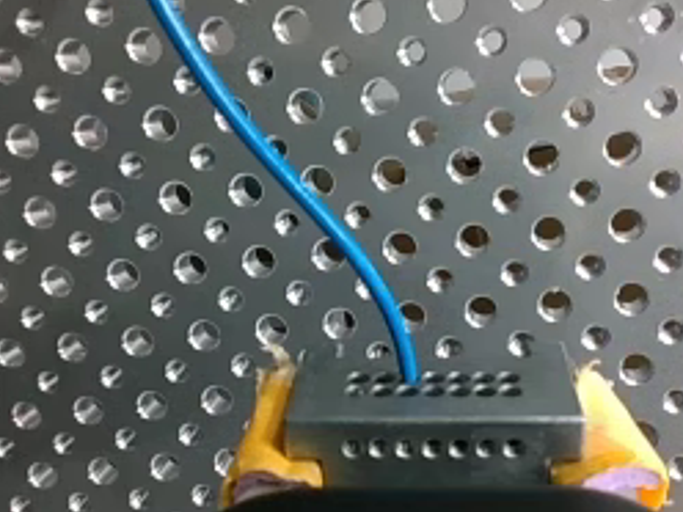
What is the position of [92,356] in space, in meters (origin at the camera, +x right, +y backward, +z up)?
(-0.073, -0.251, -0.030)

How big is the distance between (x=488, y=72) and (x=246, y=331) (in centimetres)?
9.8

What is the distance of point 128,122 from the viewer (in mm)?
232

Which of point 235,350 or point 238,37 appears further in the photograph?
point 235,350

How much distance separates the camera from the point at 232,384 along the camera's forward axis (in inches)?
9.61

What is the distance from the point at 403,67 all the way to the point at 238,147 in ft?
0.162

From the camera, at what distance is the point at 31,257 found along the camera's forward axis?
0.247 metres

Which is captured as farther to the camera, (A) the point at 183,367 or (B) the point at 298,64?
(A) the point at 183,367

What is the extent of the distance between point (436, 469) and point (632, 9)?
13.3 centimetres

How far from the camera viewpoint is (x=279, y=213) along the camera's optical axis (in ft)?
0.753

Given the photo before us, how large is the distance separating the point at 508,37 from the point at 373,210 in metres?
0.056

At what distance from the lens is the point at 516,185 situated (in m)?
0.214

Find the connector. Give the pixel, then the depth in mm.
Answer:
(433, 414), 122 mm

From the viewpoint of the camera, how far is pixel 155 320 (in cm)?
24.4

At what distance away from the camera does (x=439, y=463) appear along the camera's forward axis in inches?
4.77

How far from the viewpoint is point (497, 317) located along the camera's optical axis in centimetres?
22.3

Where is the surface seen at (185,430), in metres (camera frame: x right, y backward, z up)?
(-0.046, -0.253, -0.053)

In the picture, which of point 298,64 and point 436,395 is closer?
point 436,395
